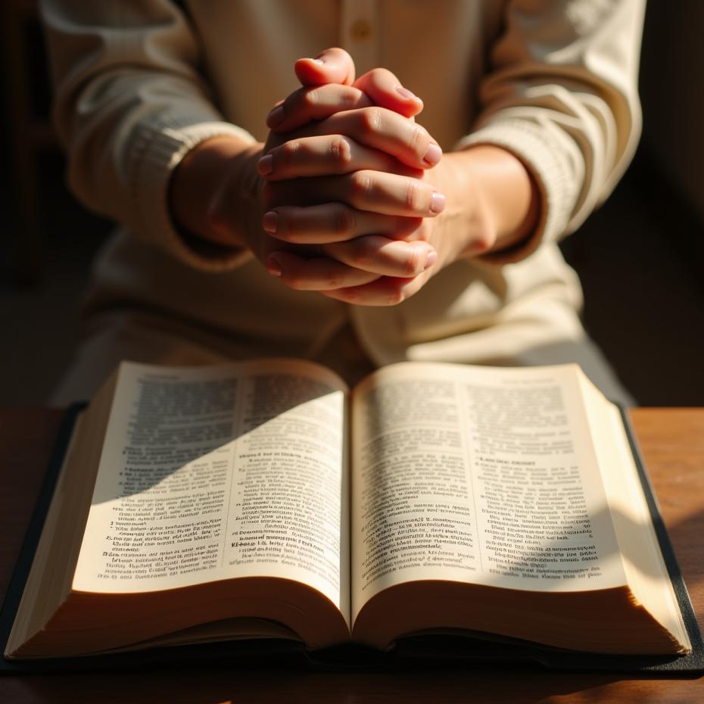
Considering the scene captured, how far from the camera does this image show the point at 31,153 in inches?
82.7

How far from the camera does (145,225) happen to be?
35.2 inches

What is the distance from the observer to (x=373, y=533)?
0.61 m

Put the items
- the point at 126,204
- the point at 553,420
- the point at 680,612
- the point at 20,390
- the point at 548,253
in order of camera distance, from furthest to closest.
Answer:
the point at 20,390
the point at 548,253
the point at 126,204
the point at 553,420
the point at 680,612

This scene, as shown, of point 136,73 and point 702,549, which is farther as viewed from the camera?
point 136,73

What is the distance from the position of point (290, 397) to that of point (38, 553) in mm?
213

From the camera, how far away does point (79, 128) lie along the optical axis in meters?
0.95

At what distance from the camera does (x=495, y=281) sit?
991mm

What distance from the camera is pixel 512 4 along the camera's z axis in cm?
97

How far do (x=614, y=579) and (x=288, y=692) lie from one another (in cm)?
20

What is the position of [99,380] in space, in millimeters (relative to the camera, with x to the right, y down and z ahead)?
(-250, 28, 930)

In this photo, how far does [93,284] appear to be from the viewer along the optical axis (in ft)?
3.43

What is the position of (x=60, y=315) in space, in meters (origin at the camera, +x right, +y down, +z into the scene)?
(-0.66, -0.08, 2.12)

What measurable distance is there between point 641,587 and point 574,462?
4.4 inches

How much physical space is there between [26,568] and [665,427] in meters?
0.52

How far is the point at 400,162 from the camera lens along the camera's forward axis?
0.73 metres

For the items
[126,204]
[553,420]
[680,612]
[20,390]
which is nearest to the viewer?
[680,612]

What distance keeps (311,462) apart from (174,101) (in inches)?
17.1

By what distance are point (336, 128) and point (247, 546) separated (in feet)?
1.09

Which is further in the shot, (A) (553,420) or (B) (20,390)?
(B) (20,390)

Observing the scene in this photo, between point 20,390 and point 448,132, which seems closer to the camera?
point 448,132

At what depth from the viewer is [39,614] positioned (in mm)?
573

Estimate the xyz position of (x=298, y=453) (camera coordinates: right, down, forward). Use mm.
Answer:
(-38, 72, 666)
